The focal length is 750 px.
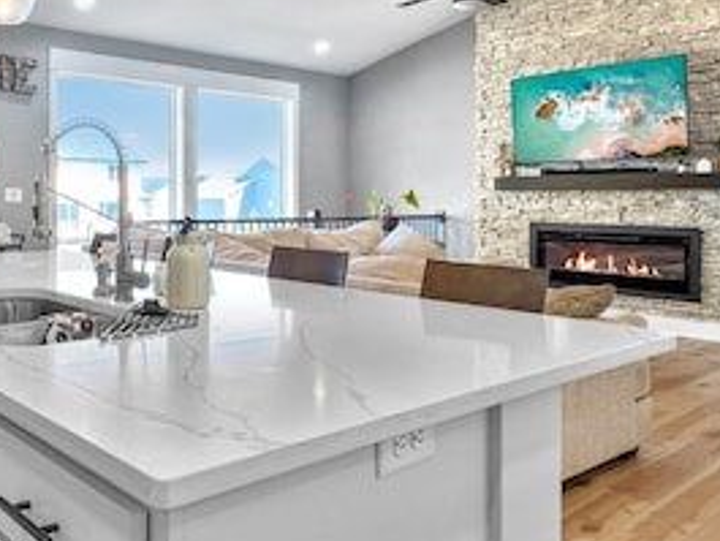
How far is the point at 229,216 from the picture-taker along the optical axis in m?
8.32

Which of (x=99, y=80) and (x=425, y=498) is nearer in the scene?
(x=425, y=498)

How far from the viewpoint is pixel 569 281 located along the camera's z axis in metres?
7.30

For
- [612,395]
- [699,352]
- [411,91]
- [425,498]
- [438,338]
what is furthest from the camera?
[411,91]

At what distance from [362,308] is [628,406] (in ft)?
6.51

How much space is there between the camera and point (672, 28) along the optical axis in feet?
21.4

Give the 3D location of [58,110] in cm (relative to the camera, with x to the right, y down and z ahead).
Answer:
(-277, -146, 642)

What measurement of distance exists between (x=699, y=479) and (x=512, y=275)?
1.70m

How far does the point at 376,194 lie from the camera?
907cm

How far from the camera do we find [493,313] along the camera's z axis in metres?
1.86

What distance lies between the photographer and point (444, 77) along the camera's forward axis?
8.54 m

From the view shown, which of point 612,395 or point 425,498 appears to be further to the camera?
point 612,395

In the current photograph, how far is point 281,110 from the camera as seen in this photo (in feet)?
28.8

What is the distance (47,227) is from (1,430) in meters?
1.50

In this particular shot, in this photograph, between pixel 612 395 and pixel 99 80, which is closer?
pixel 612 395

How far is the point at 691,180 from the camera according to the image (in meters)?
6.34

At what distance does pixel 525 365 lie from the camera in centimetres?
133

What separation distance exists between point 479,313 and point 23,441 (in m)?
1.14

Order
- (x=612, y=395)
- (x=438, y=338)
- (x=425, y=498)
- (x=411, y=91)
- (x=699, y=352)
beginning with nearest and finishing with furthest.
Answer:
1. (x=425, y=498)
2. (x=438, y=338)
3. (x=612, y=395)
4. (x=699, y=352)
5. (x=411, y=91)

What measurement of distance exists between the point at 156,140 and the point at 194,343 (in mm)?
6571

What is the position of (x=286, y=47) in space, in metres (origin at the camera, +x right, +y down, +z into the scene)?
(-0.80, -2.41, 7.96)

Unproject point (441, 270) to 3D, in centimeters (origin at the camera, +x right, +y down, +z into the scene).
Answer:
(21, -1, 236)

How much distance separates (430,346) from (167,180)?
261 inches
